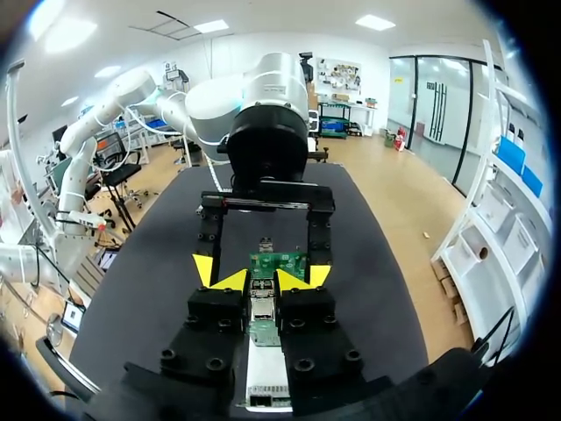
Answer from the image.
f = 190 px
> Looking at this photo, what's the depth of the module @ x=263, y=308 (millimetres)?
121 millimetres
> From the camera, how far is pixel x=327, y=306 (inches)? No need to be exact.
3 inches
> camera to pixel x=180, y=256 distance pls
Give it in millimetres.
366 millimetres
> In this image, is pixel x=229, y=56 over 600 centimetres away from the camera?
Nope
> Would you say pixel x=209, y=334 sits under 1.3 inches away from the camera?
Nope
